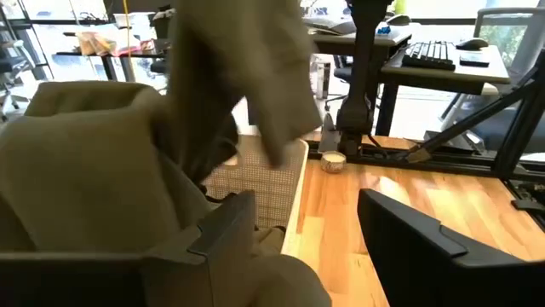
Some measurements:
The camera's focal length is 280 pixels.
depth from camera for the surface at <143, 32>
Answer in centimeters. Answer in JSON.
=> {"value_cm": 232.8}
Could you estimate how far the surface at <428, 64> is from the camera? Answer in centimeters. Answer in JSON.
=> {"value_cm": 91.1}
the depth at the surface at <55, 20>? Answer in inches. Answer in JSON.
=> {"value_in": 118.7}
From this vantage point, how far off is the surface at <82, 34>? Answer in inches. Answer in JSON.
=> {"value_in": 77.4}
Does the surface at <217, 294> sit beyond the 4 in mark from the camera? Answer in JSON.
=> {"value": false}
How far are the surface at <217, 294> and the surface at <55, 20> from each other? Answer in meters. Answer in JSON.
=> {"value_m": 4.112}
